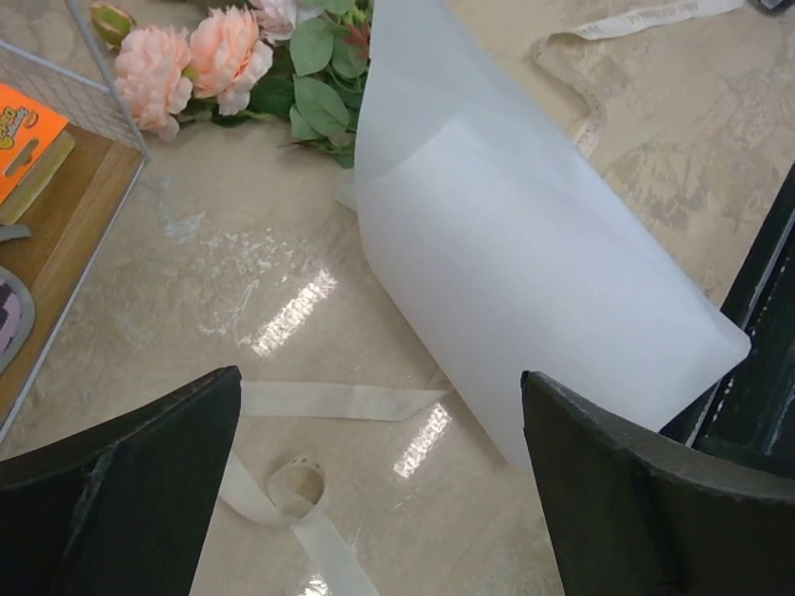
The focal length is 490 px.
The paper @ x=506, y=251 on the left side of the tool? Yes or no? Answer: no
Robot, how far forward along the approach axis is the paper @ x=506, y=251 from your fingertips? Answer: 5.8 inches
